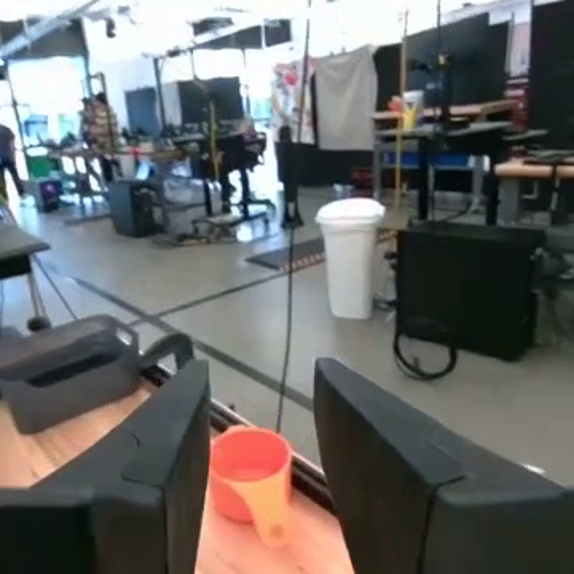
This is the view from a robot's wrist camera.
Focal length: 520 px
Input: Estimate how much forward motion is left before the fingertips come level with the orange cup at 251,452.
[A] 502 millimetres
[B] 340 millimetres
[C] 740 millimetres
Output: B
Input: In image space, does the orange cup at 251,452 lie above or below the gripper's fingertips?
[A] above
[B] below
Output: B
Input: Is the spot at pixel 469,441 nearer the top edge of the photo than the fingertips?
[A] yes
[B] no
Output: B
